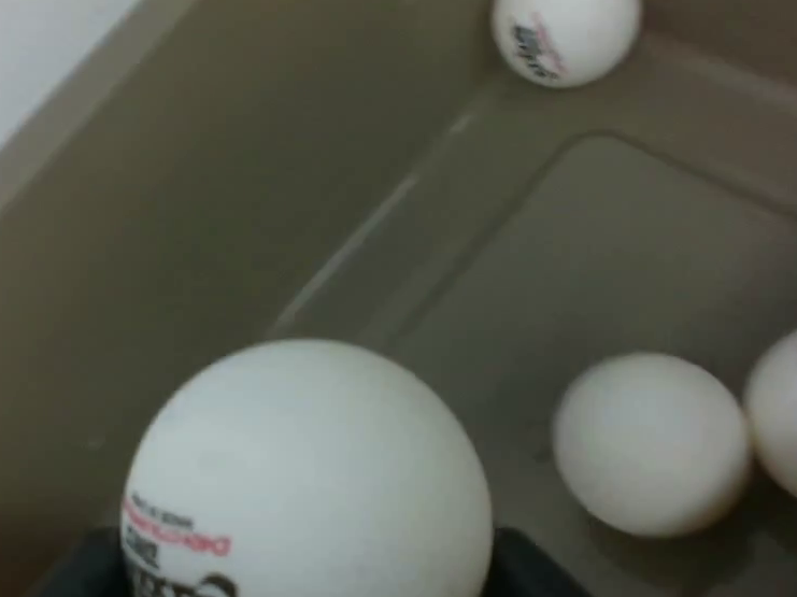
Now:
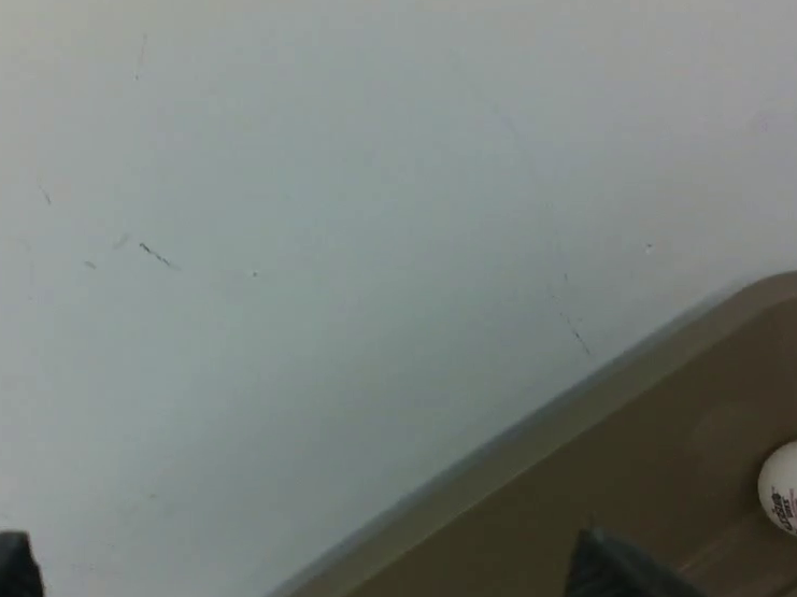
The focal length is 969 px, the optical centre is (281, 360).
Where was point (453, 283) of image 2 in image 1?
out of view
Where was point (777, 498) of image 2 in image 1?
[518, 32]
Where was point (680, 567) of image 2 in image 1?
[420, 167]
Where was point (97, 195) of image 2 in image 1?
out of view
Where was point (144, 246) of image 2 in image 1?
out of view
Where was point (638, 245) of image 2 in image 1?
out of view
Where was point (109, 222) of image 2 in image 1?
out of view
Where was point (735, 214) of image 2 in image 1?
out of view
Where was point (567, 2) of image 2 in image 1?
out of view
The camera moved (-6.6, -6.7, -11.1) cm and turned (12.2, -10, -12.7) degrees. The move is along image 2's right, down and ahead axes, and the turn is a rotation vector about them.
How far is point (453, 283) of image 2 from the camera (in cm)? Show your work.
In image 1: out of view, so can't triangulate
Depth by eye ≈ 35.5 cm
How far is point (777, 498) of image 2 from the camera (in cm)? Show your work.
In image 1: (518, 32)
Lens distortion: small
With the camera's turn undone = (518, 32) rotated by (-12.2, 10, 12.7) degrees = (738, 314)
Shift in y = 314 - 498 = -184 px
Pixels from centre = 314 - 360 = -46 px
Depth = (focal length × move down - pixels from centre × move ahead) / shift = (969 × (-6.7) - (-46) × (-11.1)) / (-184) = (-6492.3 - 510.6) / (-184) = -7002.9 / (-184) = 38.1 cm
